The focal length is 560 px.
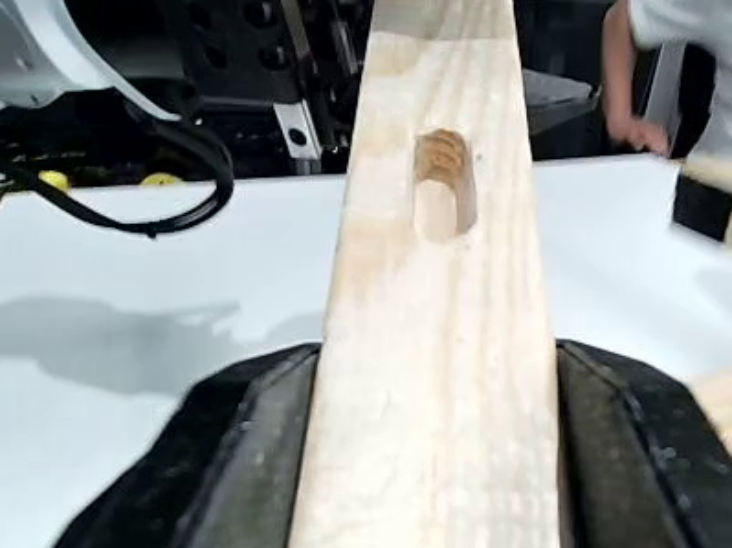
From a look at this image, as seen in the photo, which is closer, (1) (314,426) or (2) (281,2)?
(1) (314,426)

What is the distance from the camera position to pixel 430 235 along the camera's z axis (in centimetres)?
11.1

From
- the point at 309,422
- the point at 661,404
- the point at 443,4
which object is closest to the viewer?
the point at 661,404

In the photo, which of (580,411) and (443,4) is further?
(443,4)

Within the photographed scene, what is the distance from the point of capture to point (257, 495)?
0.07 meters

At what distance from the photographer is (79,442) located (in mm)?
271

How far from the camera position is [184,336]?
13.63 inches

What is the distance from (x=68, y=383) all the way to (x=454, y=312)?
281 millimetres

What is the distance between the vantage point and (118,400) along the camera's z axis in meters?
0.30

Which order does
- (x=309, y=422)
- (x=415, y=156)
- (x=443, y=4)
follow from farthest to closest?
(x=443, y=4), (x=415, y=156), (x=309, y=422)

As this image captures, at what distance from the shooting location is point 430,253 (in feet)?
0.33

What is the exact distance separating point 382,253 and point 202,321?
27.9cm

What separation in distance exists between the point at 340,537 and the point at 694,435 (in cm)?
4.6

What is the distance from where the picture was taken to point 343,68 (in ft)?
0.56

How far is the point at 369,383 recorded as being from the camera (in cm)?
8.6

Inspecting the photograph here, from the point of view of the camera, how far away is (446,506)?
0.07 metres

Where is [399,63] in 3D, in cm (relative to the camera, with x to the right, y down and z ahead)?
(0.8, -5.1, 14.0)

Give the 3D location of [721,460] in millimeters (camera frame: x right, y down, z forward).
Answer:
(39, 20, 55)

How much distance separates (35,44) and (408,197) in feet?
0.45

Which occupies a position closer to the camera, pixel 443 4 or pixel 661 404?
pixel 661 404

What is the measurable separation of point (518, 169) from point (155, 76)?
12.3 centimetres

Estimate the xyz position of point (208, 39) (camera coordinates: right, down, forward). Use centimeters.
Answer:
(-3.8, -5.7, 14.8)

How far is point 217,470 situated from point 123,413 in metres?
0.25
